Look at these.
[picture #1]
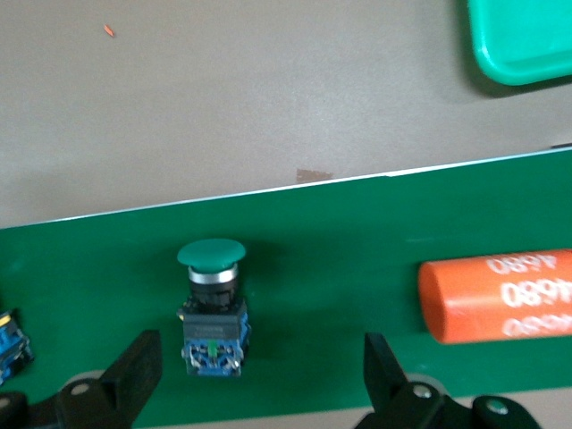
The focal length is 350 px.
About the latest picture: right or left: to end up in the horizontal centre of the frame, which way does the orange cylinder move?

left

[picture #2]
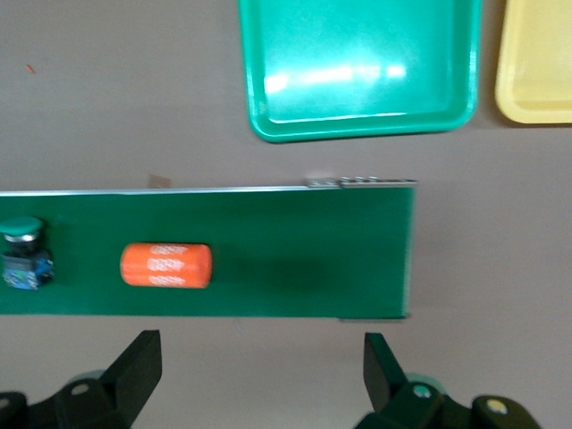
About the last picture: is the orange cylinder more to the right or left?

left

